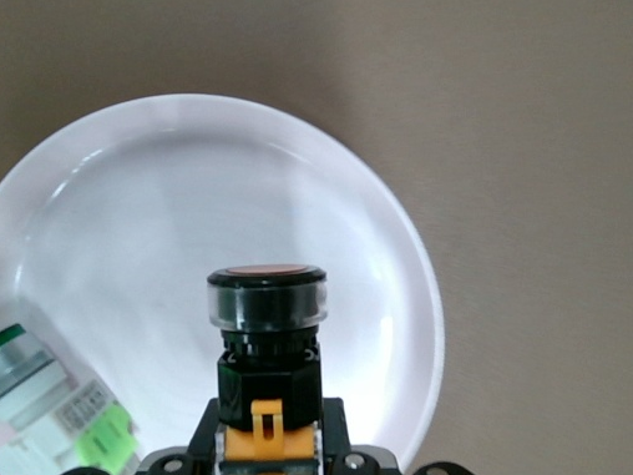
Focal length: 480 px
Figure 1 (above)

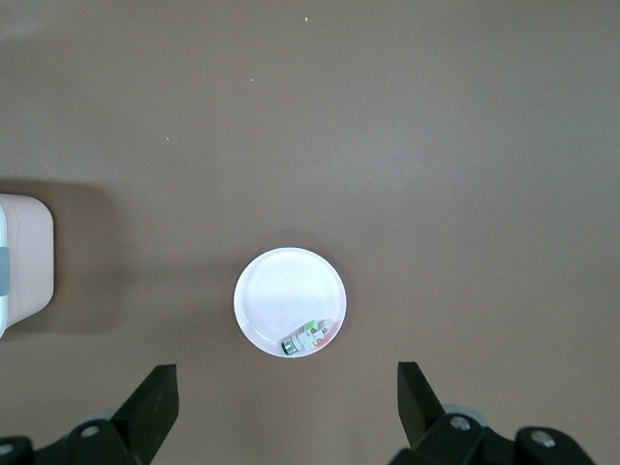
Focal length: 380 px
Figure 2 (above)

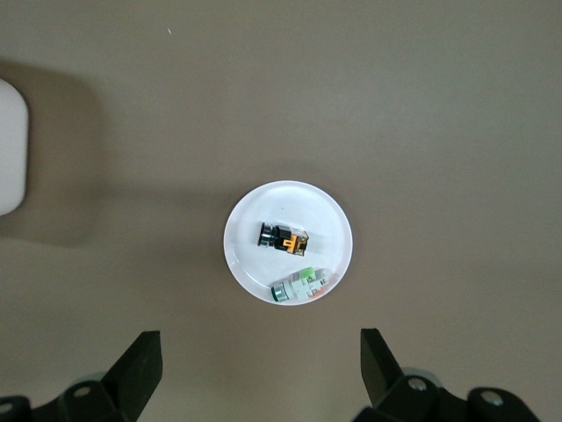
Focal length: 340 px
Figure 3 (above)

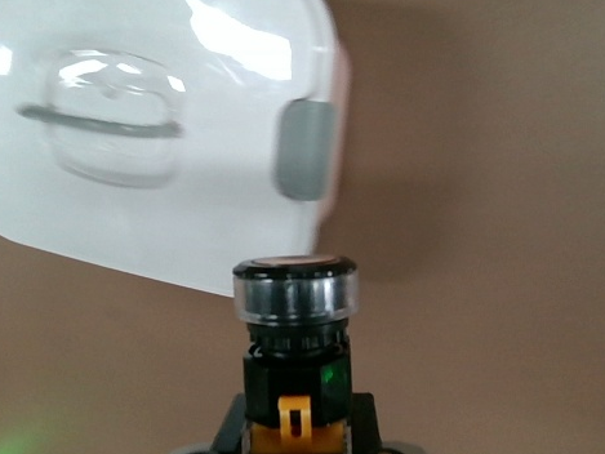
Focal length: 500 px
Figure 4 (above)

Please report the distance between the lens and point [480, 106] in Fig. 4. Estimated at 0.428 meters.
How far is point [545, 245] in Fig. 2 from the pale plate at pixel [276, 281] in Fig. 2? About 0.451 meters apart.
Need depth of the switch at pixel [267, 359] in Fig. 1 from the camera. Close to 0.129 meters.
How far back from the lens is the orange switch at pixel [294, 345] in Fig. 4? Around 0.129 meters.
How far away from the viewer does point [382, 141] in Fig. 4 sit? Approximately 0.465 meters.
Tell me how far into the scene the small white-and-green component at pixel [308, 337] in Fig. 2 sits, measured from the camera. Estimated at 0.600 meters.
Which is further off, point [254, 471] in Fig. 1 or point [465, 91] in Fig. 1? It's point [465, 91] in Fig. 1.
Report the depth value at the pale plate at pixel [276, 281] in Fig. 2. The depth is 0.624 meters.
